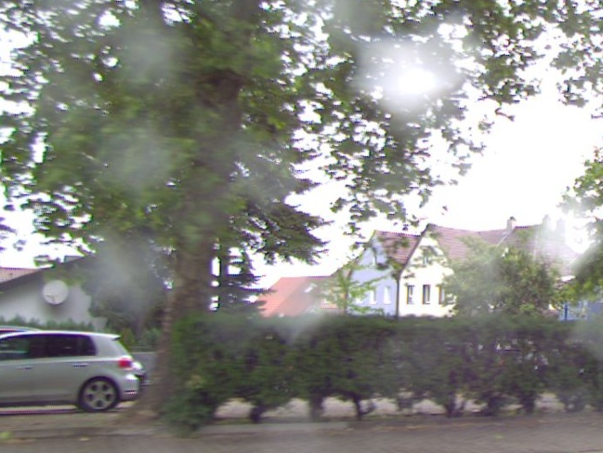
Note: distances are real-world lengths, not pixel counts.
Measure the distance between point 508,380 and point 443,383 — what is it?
96 cm

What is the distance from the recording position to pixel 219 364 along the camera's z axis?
1090 cm

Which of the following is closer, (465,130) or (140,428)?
(140,428)

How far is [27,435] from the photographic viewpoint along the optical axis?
10094mm

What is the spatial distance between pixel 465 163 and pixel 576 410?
454 cm

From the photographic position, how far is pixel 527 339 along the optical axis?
1237cm

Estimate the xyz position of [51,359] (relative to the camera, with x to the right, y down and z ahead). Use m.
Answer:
(-4.25, 2.28, 17.17)

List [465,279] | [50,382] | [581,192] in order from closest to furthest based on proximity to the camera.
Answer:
[50,382] → [581,192] → [465,279]

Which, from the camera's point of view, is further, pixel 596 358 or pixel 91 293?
pixel 91 293

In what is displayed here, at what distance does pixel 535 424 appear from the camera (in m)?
11.0

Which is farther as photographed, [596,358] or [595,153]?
[595,153]

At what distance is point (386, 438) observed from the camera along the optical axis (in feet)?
33.3

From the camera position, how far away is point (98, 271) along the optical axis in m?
34.6

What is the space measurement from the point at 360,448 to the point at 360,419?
6.49 feet

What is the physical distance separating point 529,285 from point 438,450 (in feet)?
57.5

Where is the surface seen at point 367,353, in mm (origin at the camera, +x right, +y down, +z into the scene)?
(825, 1507, 11373)

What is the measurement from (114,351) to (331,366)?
7335 mm

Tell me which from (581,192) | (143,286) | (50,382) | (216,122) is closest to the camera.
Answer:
(216,122)

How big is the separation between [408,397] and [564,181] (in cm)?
874

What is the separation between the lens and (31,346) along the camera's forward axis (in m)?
17.2

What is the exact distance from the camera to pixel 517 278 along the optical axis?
27.2m

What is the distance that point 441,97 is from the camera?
42.5 feet

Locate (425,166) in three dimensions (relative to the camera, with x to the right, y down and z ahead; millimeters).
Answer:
(2014, -935, 14851)
